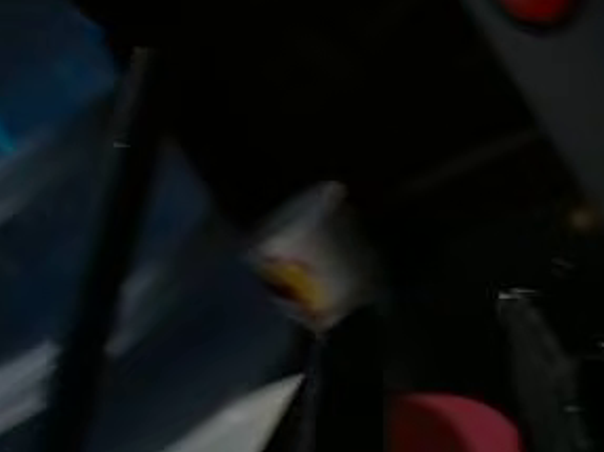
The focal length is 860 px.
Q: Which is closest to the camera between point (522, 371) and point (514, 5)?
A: Point (522, 371).
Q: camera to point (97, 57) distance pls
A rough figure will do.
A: About 0.57 m.
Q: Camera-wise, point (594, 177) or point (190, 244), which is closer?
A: Point (594, 177).
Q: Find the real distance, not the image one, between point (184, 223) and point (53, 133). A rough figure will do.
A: About 0.10 m.
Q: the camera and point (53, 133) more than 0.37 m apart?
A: Yes.
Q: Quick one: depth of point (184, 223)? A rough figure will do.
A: About 0.56 m.
